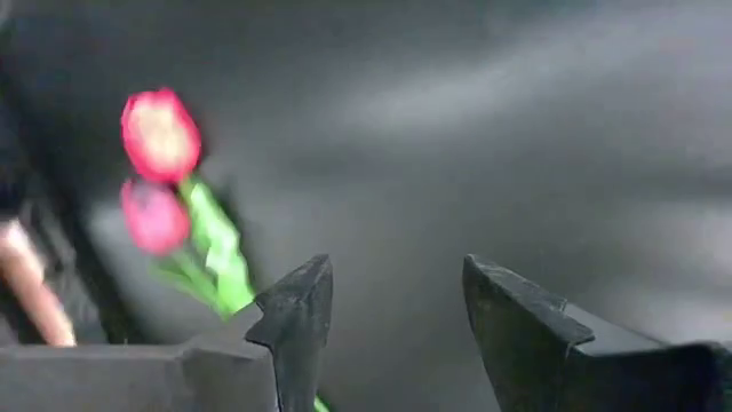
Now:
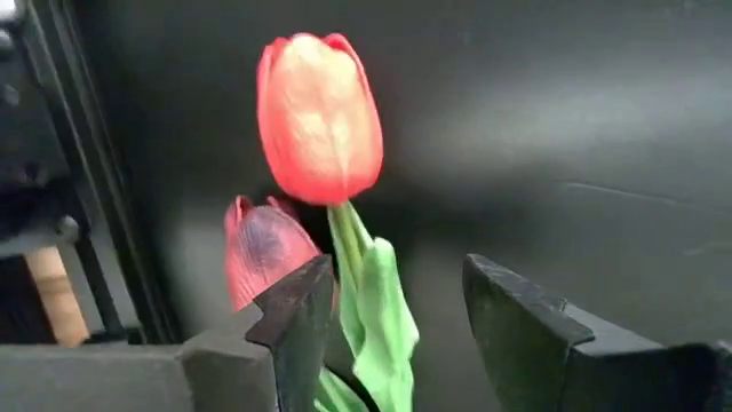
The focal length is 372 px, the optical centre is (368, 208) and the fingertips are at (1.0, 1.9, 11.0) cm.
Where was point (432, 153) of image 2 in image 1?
[255, 142]
